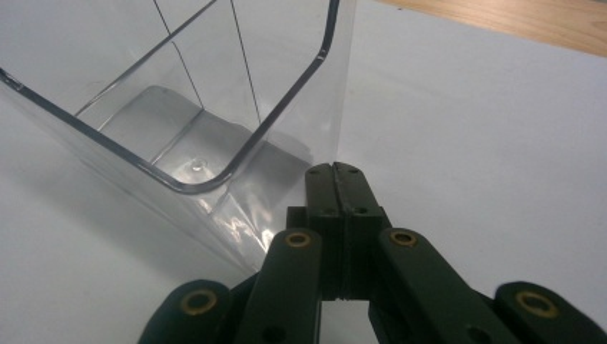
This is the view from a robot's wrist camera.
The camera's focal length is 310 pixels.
> At what distance from the camera does pixel <198, 63> appear (m)?
0.198 metres
> which of pixel <431, 265> and pixel <470, 156> does the camera see from farther away
pixel <470, 156>
> depth from camera for pixel <151, 109>
(in m)
0.181 metres
> What distance separates pixel <88, 238> from pixel <431, 265> (m)?
0.147 metres
> Quick one: pixel <551, 134> or pixel <576, 242>, which is farther out from the camera?
pixel <551, 134>
> Compute the depth of pixel <88, 238> in camera coordinates. (in m)
0.141 metres
> Straight-line distance, pixel <470, 156> to pixel <151, 109> (m)?
0.177 metres
